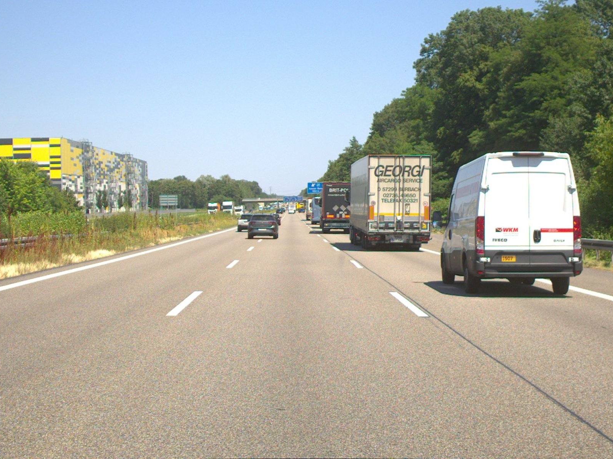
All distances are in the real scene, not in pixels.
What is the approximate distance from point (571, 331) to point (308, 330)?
350 cm

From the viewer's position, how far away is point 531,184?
22.8m

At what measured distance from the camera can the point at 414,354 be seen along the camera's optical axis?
14640 mm

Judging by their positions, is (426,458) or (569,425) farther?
(569,425)

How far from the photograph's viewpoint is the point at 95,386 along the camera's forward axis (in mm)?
11765

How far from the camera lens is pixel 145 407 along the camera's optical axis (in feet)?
34.3

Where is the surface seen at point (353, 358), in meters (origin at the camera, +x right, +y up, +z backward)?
(0.51, -1.38, -14.13)

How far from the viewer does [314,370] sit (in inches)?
510

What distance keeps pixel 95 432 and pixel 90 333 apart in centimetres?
768

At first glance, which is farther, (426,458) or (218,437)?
(218,437)

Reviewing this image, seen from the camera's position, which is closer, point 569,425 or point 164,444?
point 164,444

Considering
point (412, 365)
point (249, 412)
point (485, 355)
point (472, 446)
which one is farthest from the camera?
point (485, 355)

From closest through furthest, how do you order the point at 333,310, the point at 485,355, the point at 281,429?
1. the point at 281,429
2. the point at 485,355
3. the point at 333,310

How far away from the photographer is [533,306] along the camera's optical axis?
21.9 metres

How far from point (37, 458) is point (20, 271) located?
23990 mm

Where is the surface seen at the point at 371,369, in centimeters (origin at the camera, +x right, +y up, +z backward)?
(66, -140, -1319)

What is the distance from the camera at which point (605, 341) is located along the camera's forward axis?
16100 millimetres

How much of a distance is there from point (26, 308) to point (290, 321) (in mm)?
4820

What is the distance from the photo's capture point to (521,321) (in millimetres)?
19090

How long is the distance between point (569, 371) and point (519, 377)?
73cm

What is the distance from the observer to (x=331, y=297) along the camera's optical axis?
2418cm

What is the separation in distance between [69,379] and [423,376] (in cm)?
335

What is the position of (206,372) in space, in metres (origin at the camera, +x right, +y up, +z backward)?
(-0.98, -1.39, -12.83)
